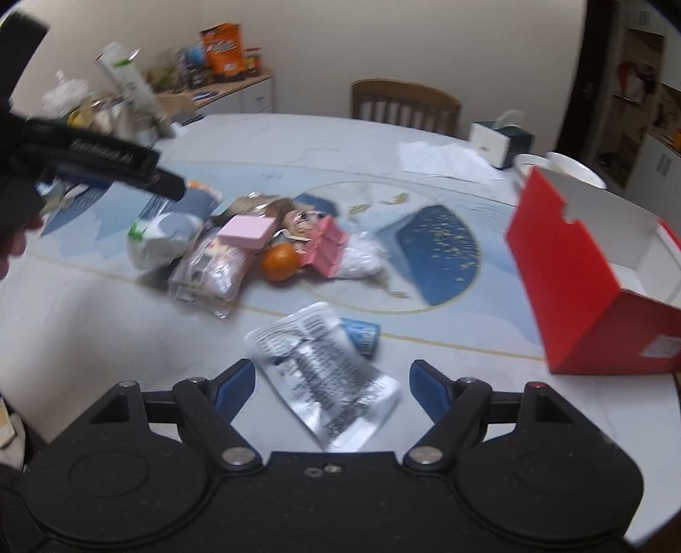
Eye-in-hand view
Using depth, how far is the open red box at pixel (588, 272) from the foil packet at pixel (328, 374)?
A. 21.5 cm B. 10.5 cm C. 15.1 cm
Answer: A.
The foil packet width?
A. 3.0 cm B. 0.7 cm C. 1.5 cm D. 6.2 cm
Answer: D.
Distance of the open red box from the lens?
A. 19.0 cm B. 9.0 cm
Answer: A.
